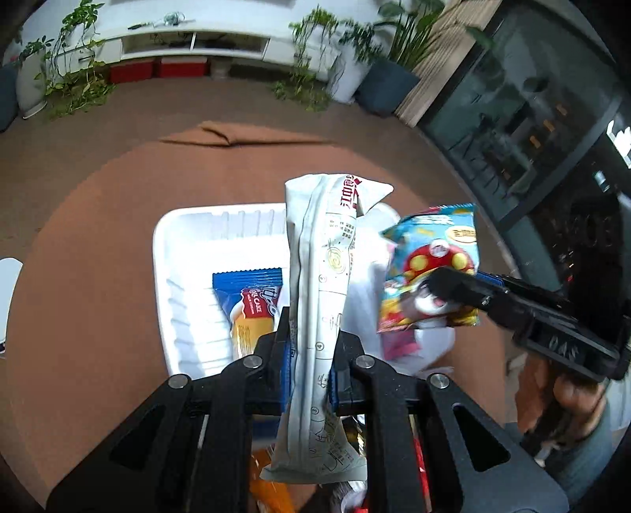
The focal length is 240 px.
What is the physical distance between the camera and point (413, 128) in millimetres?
2187

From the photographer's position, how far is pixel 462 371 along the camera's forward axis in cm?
29.8

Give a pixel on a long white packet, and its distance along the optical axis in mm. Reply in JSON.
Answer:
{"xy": [320, 300], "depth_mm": 90}

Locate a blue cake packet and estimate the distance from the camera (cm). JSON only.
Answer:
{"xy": [247, 300], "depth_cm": 20.1}

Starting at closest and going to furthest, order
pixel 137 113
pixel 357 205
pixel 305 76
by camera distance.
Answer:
pixel 357 205
pixel 137 113
pixel 305 76

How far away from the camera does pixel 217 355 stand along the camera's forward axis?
209 mm

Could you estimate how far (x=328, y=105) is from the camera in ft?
5.378

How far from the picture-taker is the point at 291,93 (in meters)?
1.468

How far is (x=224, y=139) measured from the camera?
33.1 cm

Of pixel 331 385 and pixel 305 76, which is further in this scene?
pixel 305 76

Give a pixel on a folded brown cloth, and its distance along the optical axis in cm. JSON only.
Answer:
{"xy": [233, 136], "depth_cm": 33.0}

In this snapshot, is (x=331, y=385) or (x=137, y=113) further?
(x=137, y=113)

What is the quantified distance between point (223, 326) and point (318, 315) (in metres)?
0.170

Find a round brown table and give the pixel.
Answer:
(91, 276)

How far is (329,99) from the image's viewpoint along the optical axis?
5.467ft

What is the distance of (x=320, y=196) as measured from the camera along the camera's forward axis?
104mm

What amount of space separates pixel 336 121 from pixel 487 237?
1642 mm

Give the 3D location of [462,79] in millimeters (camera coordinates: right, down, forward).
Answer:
(1677, -1892, 1737)

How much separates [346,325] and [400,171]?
1528 millimetres

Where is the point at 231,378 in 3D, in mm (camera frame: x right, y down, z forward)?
(-24, 39, 67)

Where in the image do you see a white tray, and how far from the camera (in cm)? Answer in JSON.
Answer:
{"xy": [174, 237], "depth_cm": 22.4}

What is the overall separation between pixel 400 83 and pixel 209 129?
1989mm
